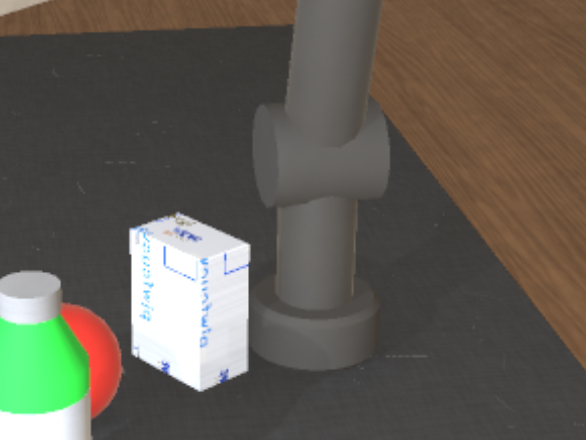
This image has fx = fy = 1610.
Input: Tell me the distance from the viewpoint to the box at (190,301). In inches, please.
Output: Around 35.6 inches.
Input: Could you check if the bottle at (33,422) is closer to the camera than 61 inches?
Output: Yes.
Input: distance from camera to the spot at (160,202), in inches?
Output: The camera is 46.5 inches from the spot at (160,202).
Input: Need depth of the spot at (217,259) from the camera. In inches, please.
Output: Roughly 35.3 inches.
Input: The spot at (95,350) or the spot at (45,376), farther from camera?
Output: The spot at (95,350) is farther.
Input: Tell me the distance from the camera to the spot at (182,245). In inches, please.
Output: It's 35.7 inches away.
